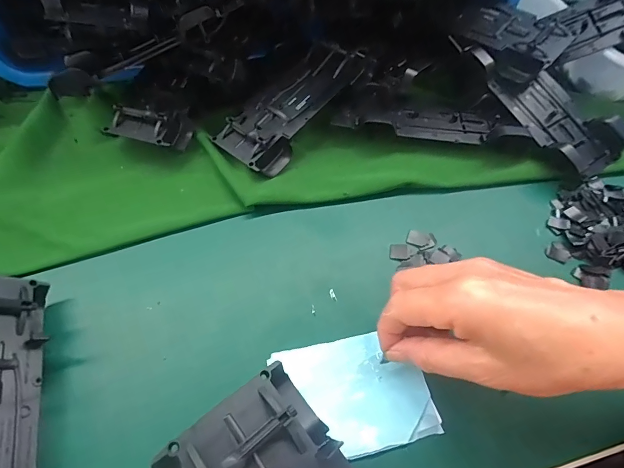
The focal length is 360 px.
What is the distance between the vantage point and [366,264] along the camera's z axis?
0.300 m

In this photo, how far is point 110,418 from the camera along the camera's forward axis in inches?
9.09

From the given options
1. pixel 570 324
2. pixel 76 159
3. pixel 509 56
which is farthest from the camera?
pixel 509 56

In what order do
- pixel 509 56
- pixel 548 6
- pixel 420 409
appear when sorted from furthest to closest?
pixel 548 6
pixel 509 56
pixel 420 409

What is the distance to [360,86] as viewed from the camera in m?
0.371

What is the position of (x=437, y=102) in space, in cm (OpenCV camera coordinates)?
(13.6, -14.4, 40.3)

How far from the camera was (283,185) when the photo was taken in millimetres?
331

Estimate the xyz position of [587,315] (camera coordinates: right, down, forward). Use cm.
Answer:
(12.9, 3.9, 17.9)

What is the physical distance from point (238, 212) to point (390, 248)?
138 mm

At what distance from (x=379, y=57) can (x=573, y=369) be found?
32.6 cm

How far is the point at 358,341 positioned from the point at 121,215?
9.04 inches

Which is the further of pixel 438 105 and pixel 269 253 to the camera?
pixel 438 105

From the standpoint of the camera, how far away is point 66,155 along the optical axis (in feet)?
1.089

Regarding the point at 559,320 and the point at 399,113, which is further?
the point at 399,113

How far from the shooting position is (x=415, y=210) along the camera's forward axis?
0.328 meters

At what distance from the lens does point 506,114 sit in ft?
1.227

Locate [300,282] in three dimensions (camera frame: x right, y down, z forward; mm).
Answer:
(-10, 39, 288)

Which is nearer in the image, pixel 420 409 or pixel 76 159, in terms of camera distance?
pixel 420 409

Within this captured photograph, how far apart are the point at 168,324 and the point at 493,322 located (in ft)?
0.694

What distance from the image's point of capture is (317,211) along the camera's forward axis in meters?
0.323

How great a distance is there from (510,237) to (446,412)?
0.545 ft

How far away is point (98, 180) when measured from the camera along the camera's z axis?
31.8cm

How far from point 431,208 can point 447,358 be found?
158 mm
